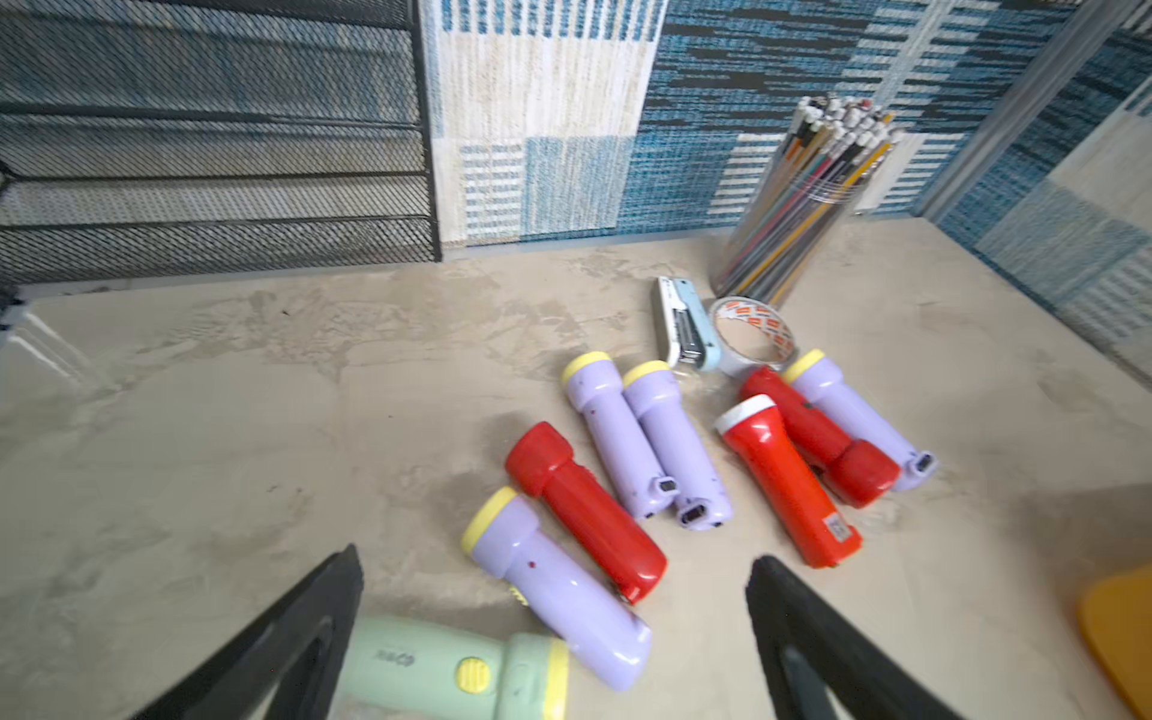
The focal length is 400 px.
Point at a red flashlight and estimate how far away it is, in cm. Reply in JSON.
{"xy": [542, 466], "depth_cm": 27.5}
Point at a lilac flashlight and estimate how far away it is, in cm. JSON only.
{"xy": [605, 636], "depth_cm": 22.5}
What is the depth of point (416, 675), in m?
0.204
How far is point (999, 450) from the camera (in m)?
0.370
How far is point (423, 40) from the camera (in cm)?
34.6
